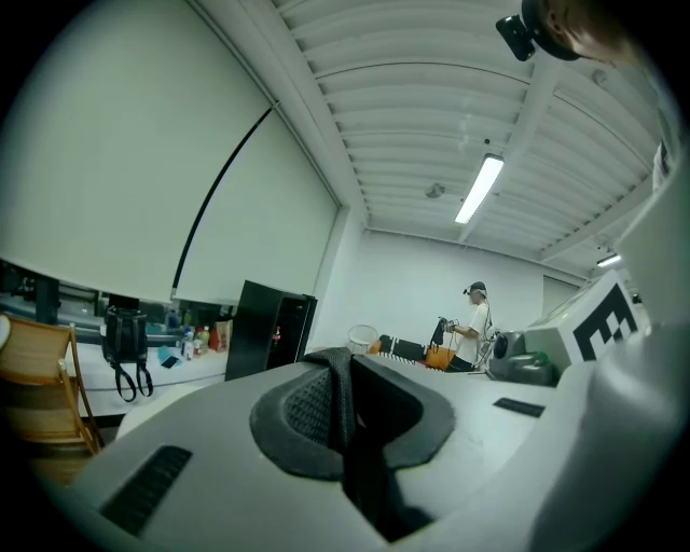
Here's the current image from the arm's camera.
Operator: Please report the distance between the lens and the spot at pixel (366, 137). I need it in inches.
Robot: Close to 61.0 in.
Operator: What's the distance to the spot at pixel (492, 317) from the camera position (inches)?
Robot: The spot at pixel (492, 317) sits about 94.1 in away.
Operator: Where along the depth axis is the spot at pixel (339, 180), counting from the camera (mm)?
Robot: Close to 2017 mm.
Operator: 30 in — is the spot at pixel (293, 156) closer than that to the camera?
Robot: no
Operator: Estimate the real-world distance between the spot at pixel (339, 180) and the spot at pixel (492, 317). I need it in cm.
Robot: Roughly 352.0 cm in a straight line.
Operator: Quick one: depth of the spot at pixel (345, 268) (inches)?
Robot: About 112.6 in.
